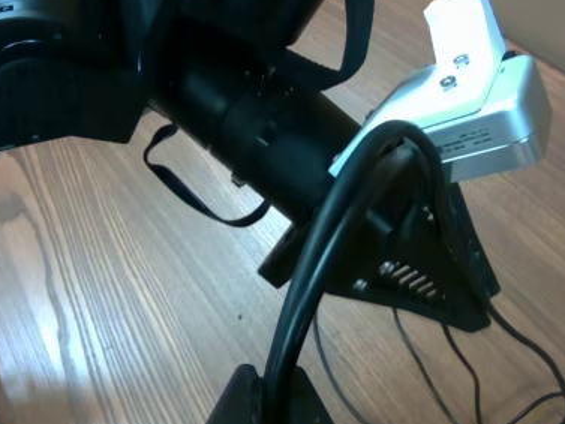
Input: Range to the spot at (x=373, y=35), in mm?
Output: 637 millimetres
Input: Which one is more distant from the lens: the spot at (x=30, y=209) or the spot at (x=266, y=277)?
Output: The spot at (x=30, y=209)
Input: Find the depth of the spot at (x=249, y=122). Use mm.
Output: 207 millimetres
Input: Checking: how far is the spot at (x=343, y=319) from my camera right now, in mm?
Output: 481 millimetres
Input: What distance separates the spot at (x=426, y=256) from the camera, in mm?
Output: 205 millimetres
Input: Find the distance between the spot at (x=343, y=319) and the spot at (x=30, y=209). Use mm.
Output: 450 millimetres
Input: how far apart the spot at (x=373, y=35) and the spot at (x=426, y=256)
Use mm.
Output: 503 millimetres
